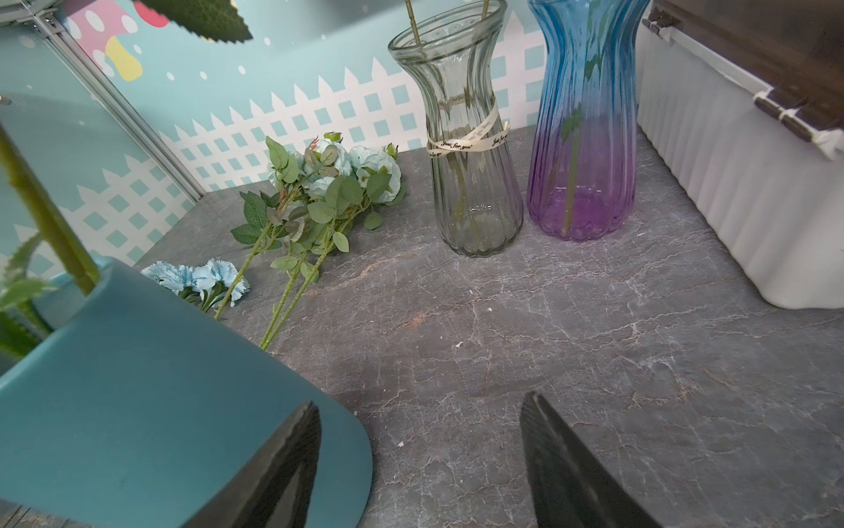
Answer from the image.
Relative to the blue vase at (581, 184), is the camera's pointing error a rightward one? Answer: no
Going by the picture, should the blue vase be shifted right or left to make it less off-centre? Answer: left
